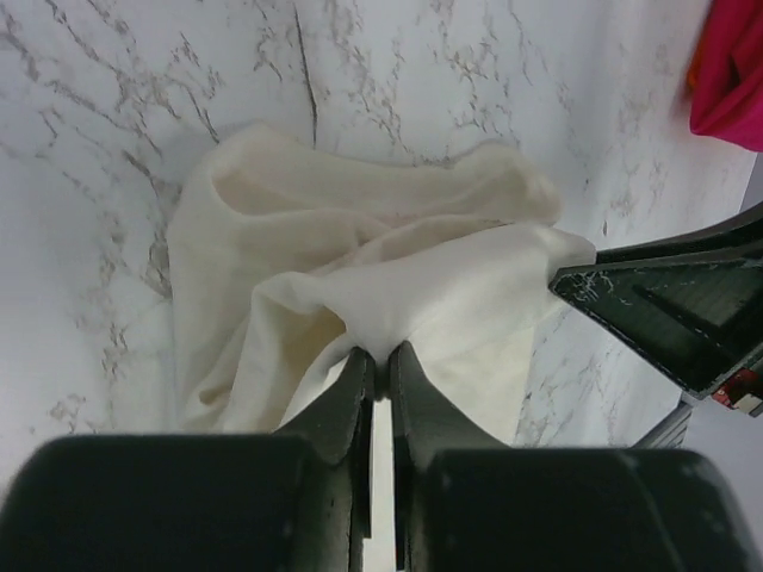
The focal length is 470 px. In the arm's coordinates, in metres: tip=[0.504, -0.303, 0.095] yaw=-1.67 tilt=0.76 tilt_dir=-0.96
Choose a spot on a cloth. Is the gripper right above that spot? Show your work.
Cloth: pixel (308, 255)
Spot straight below the gripper: (327, 306)
Offset right in the image ≈ 0.010 m (as if seen from straight overhead; perspective puts the point's pixel left of the landing spot)
Offset up in the image ≈ 0.008 m
Image right, in the arm's axes = (cos(yaw), sin(yaw)) = (cos(-1.67), sin(-1.67)) = (-0.099, -0.995)
Image up, in the arm's axes = (-sin(yaw), cos(yaw)) = (0.995, -0.099)
Move = offset right * image right + offset up * image up = 0.010 * (-0.099, -0.995) + 0.008 * (0.995, -0.099) = (0.007, -0.011) m
Goal = tip + move = (0.504, -0.303) + (0.007, -0.011) = (0.511, -0.314) m
Length of the move = sqrt(0.007^2 + (-0.011)^2) = 0.013 m
Lined up (within 0.02 m)? 0.013 < 0.02, so yes
